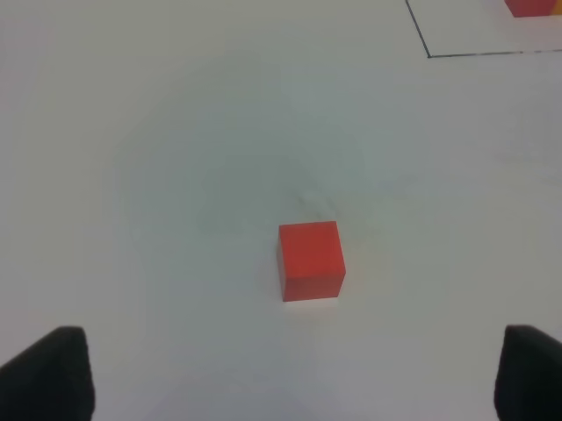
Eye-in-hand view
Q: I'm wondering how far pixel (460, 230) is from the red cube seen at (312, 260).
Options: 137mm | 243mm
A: 137mm
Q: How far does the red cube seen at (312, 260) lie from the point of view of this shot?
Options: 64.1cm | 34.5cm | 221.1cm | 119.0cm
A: 34.5cm
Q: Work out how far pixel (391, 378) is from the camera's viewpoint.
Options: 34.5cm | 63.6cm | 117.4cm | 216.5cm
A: 34.5cm
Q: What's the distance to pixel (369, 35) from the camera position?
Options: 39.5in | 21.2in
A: 21.2in
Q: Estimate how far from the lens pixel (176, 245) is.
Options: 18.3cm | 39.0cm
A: 39.0cm
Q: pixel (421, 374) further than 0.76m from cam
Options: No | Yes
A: No
